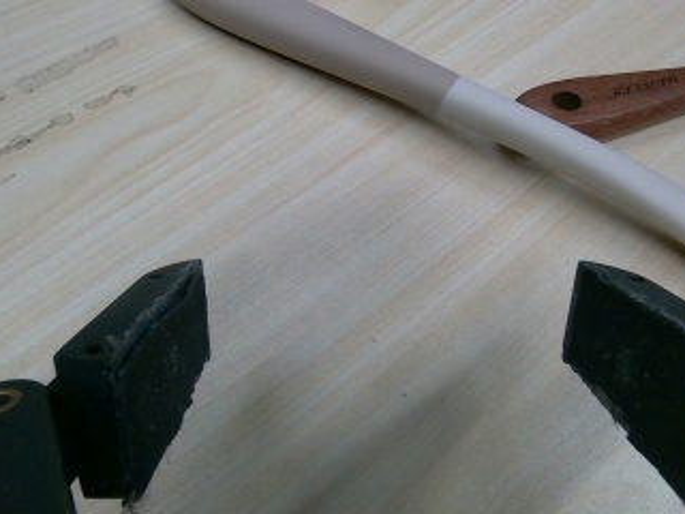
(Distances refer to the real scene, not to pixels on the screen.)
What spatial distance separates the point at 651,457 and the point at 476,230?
0.265 ft

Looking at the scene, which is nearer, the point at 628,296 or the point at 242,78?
the point at 628,296

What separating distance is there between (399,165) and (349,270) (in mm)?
42

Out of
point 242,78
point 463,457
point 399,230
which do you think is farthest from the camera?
point 242,78

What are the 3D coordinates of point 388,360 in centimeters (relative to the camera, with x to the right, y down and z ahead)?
(1.3, 2.8, 12.6)

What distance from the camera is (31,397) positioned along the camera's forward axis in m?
0.06

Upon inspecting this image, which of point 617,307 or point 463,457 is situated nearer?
point 617,307

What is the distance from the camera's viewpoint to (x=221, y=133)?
0.16 m

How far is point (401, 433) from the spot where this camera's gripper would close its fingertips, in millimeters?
38

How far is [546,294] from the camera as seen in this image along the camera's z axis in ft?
0.44

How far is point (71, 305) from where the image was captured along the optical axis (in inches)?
5.14

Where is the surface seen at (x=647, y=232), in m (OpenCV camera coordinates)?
(0.096, -0.008, 0.145)

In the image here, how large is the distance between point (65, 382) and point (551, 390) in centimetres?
11.3

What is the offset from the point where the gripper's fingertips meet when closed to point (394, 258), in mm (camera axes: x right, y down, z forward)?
(5, -7, 26)

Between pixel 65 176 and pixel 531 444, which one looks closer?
pixel 531 444

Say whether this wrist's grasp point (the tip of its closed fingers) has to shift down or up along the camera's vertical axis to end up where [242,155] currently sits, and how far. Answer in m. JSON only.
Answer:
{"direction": "up", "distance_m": 0.041}

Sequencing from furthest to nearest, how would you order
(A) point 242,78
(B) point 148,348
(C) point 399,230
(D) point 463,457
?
1. (A) point 242,78
2. (C) point 399,230
3. (D) point 463,457
4. (B) point 148,348

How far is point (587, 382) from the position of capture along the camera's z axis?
0.09 m

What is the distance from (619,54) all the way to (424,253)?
0.402 ft

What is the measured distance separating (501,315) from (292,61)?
0.12m

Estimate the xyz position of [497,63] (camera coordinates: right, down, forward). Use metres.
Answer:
(0.060, -0.074, 0.177)

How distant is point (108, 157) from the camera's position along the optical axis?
0.15 meters

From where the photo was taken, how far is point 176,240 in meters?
0.14

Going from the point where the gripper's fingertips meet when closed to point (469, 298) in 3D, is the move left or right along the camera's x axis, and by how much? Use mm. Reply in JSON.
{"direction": "right", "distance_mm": 26}

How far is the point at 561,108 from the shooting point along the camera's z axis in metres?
0.15

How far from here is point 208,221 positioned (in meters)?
0.14

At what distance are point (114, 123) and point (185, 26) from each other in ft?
0.17
